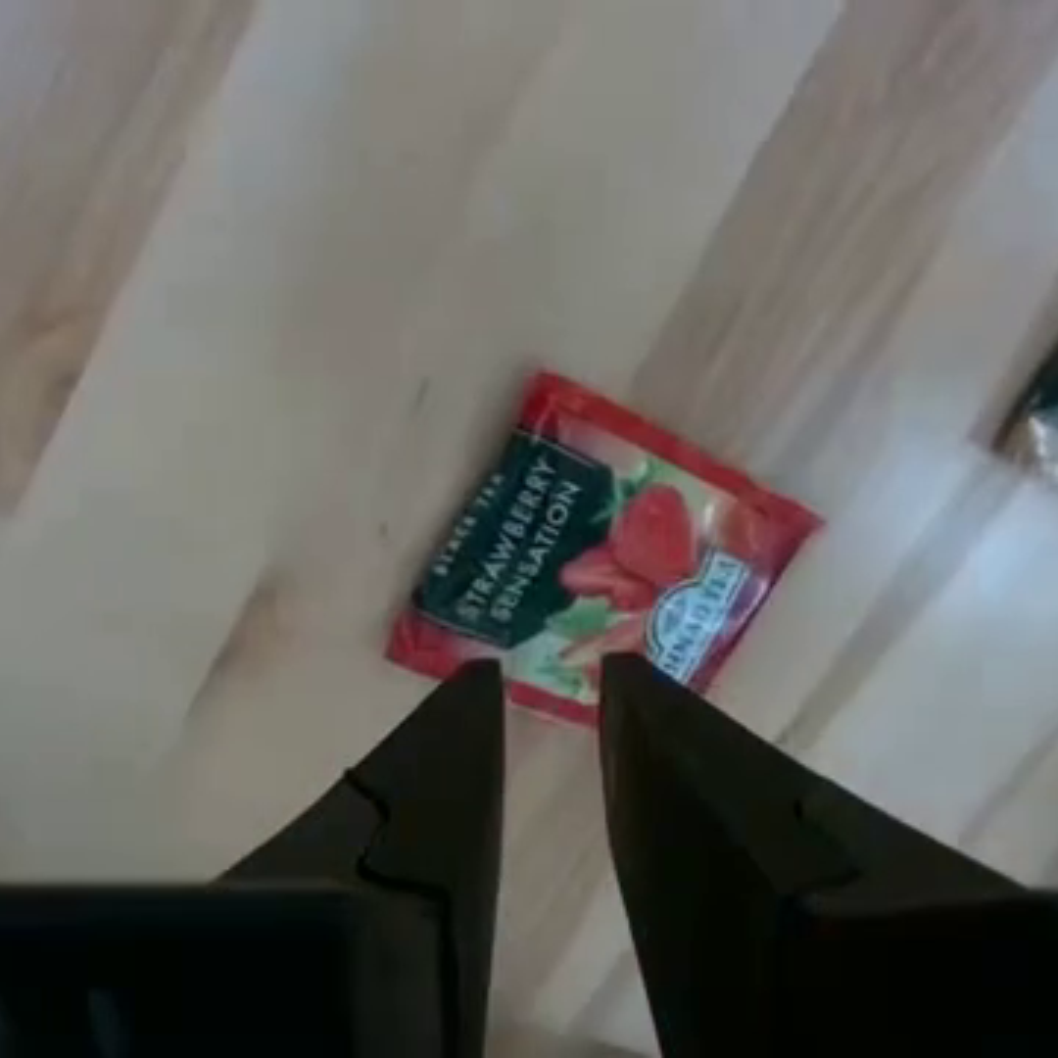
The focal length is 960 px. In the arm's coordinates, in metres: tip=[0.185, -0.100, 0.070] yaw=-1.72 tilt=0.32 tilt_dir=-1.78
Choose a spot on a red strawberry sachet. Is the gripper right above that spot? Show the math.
Red strawberry sachet: pixel (618, 548)
Spot straight below the gripper: (391, 492)
Offset right in the image: about 0.046 m
Offset up in the image: about -0.016 m
Image right, in the arm's axes = (cos(yaw), sin(yaw)) = (cos(-1.72), sin(-1.72)) = (-0.149, -0.989)
Image up, in the arm's axes = (-sin(yaw), cos(yaw)) = (0.989, -0.149)
Move = offset right * image right + offset up * image up = 0.046 * (-0.149, -0.989) + (-0.016) * (0.989, -0.149) = (-0.023, -0.043) m
Target = tip + move = (0.185, -0.100) + (-0.023, -0.043) = (0.162, -0.143) m
Distance to move = sqrt((-0.023)^2 + (-0.043)^2) = 0.049 m
Lined up (within 0.02 m)? 0.049 >= 0.02, so no
